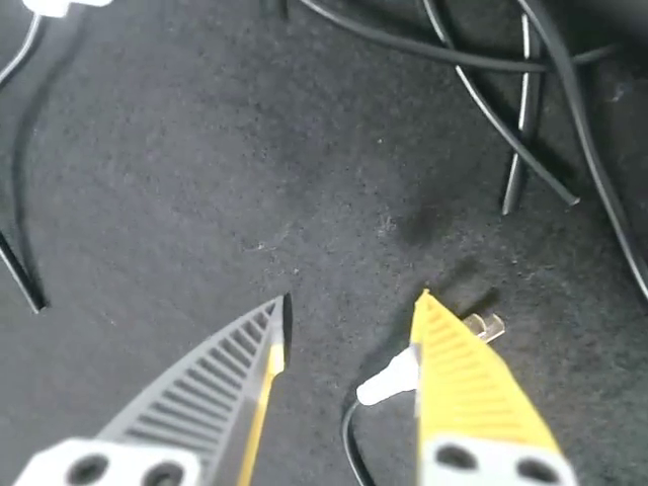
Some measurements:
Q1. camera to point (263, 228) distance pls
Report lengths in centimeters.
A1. 15

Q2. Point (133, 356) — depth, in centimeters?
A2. 19

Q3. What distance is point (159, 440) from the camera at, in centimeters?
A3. 8

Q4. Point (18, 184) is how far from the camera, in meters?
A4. 0.17

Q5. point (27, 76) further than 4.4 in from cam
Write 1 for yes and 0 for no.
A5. 1

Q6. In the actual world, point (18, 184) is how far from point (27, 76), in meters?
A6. 0.04

